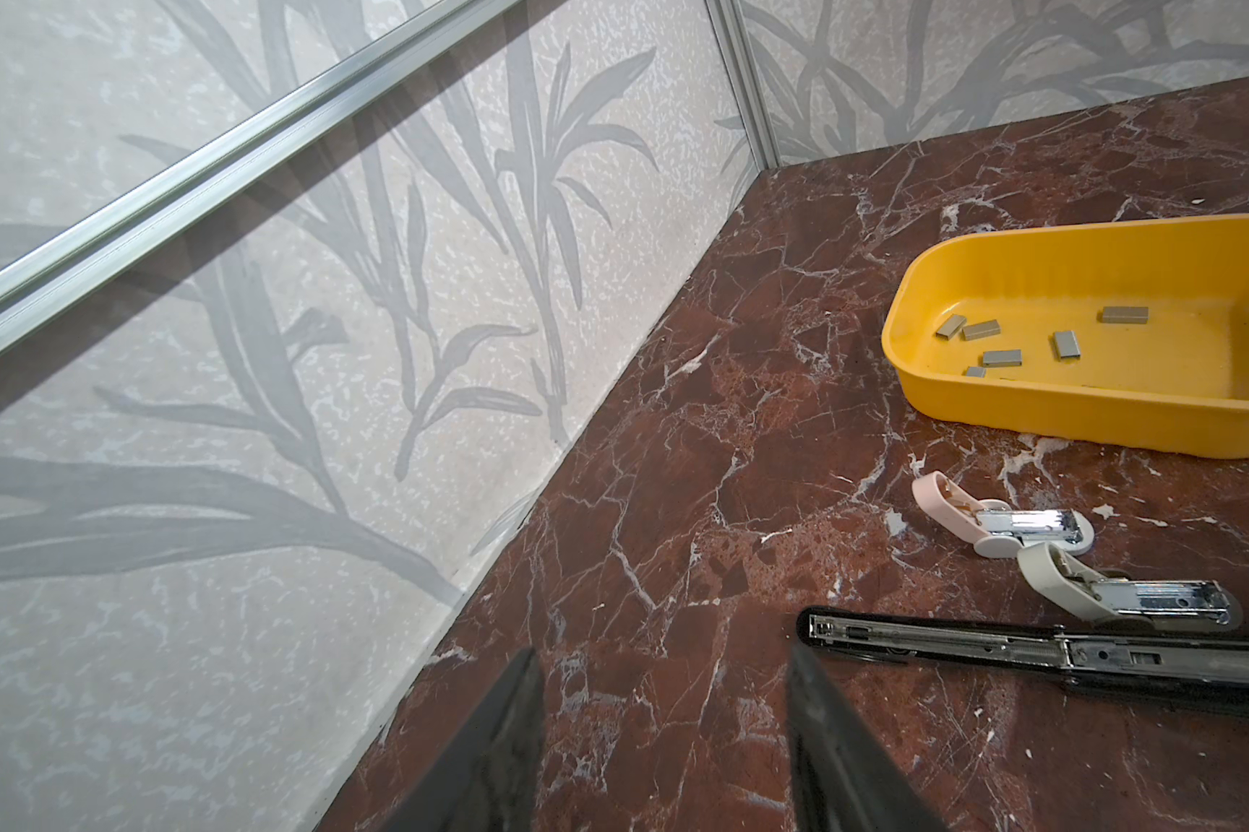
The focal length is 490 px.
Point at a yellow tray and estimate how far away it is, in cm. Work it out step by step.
Location: (1211, 382)
Endpoints: (1120, 222), (1120, 444)
Apparent size = 444 − 222 = 222 px
Actual size ≈ 16.5 cm
Depth = focal length × actual size / apparent size = 490 × 16.5 / 222 = 36.4 cm
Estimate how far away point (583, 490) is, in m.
0.541
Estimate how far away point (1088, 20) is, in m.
0.563
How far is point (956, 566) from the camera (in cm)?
33.3
